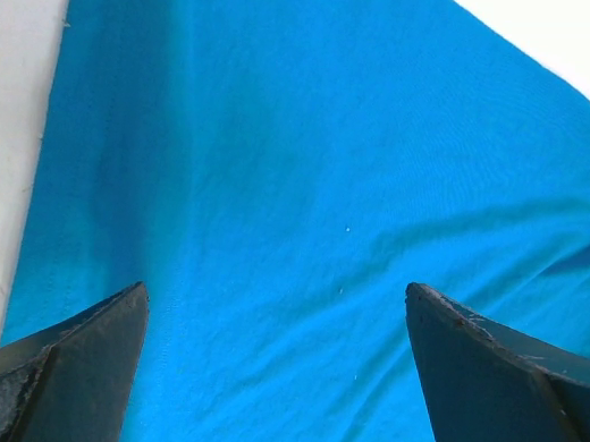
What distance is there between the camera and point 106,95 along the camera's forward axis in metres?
0.15

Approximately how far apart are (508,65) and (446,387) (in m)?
0.20

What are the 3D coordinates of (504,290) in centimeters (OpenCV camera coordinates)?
(14.6, 4.8, 31.0)

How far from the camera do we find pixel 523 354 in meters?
0.09

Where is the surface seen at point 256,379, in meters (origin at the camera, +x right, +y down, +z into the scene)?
(-0.019, 0.078, 0.215)

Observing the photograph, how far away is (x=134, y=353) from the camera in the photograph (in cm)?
13.2

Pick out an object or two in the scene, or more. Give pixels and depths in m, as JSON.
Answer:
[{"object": "blue cloth", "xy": [311, 159], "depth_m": 0.198}]

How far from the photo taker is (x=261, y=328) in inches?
8.19

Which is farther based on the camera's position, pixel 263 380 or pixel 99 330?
pixel 263 380

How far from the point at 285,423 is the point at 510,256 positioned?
18.7 centimetres

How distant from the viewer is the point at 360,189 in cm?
21.8

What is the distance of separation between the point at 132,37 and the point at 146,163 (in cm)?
4.2

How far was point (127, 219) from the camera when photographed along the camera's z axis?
16.0cm

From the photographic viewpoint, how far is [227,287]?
19.2cm

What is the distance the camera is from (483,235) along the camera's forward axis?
281mm

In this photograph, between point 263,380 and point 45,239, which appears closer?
point 45,239

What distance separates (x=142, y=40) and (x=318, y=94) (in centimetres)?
7.6

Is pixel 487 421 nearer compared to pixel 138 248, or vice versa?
pixel 487 421
